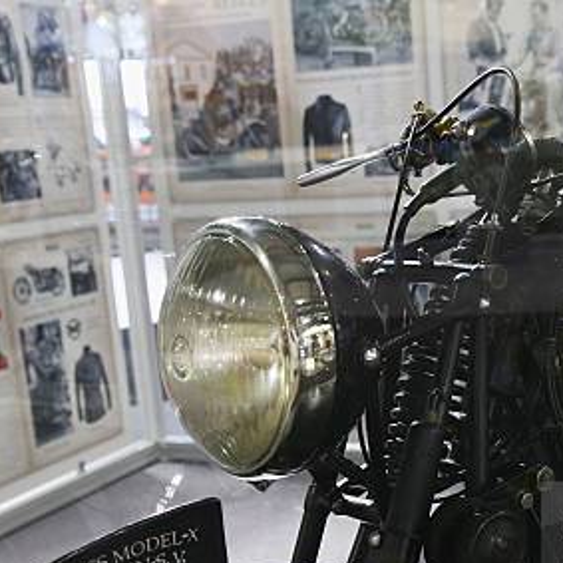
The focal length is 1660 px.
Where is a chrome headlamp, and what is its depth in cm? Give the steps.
Location: (265, 345)
Opposite edges: (253, 217), (277, 474)
Size in pixels = sqrt((277 - 253)^2 + (474 - 217)^2) = 258 px
True size: about 19.3 cm
Depth = focal length * true size / size in pixels = 1660 * 19.3 / 258 = 124.2 cm
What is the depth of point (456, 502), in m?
1.299
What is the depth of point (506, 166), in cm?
129.1
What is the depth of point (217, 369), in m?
1.258
